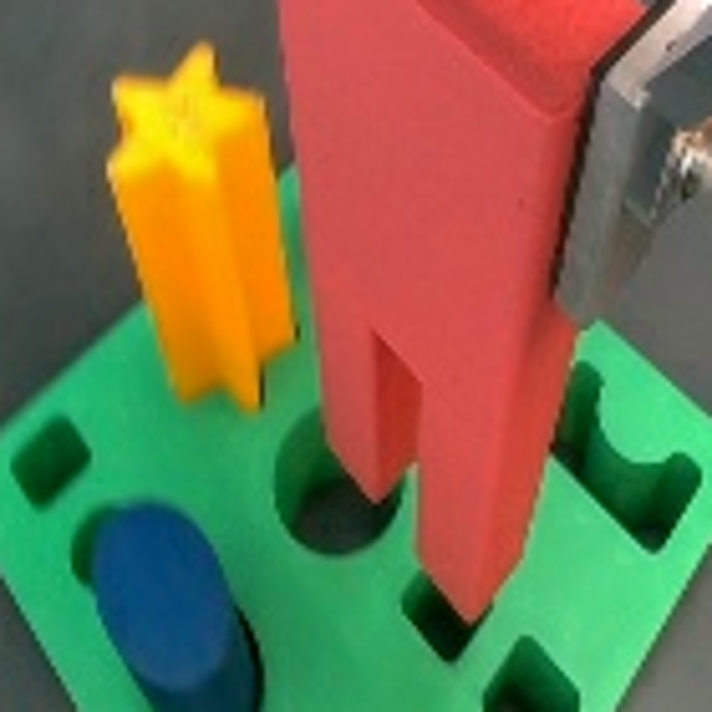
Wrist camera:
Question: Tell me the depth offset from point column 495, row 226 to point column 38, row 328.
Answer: 10.2 inches

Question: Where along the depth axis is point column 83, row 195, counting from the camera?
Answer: 15.3 inches

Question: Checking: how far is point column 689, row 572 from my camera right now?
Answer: 11.6 inches

